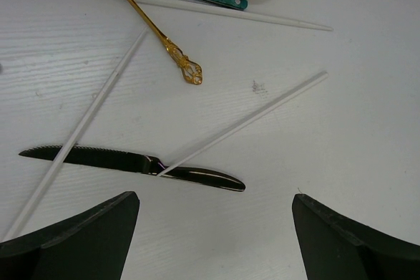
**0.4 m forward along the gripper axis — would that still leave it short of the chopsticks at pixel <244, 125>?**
no

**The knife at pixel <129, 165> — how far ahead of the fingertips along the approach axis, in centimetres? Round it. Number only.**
9

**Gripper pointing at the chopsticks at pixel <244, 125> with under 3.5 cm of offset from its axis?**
no

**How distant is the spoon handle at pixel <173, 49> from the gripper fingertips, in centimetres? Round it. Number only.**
18

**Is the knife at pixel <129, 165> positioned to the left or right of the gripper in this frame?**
left

